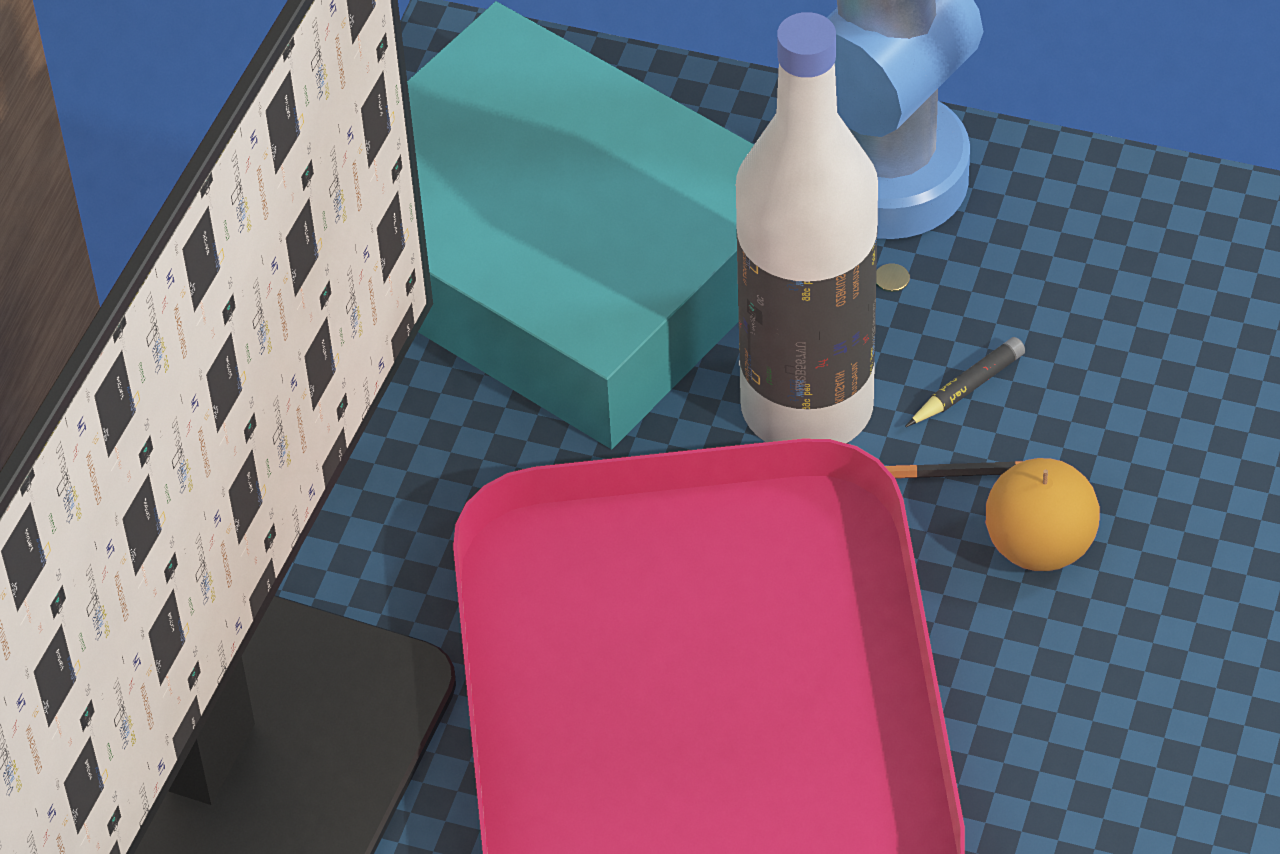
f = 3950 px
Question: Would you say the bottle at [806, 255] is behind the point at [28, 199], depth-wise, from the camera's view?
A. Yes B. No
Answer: B

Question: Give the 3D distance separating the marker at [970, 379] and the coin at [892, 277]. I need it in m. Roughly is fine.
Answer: 0.1m.

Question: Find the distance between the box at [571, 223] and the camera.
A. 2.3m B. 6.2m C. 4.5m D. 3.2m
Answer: A

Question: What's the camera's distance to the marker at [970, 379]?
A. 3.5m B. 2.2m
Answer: B

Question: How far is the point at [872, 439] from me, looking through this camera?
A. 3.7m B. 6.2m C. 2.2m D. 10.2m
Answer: C

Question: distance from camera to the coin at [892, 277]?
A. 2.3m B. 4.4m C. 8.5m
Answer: A

